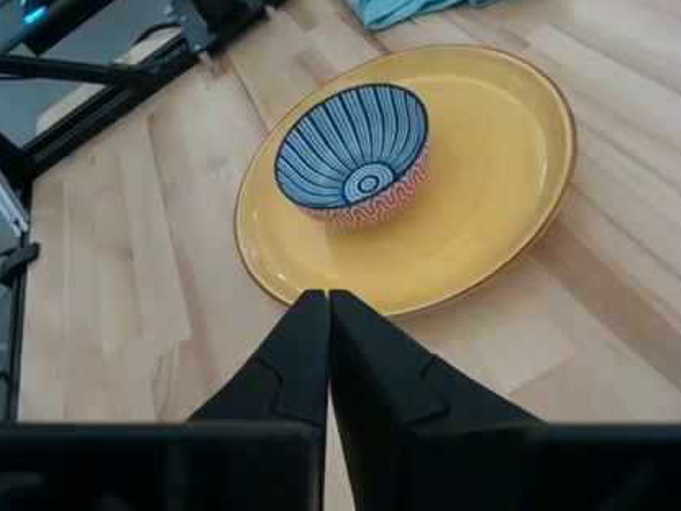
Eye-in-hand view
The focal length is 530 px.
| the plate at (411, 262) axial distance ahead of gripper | 24 centimeters. |
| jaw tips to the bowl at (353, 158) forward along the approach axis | 32 centimeters. |
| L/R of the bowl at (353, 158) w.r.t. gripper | Right. |
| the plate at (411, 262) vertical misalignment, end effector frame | Down by 10 centimeters. |
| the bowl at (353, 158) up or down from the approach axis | Down. |
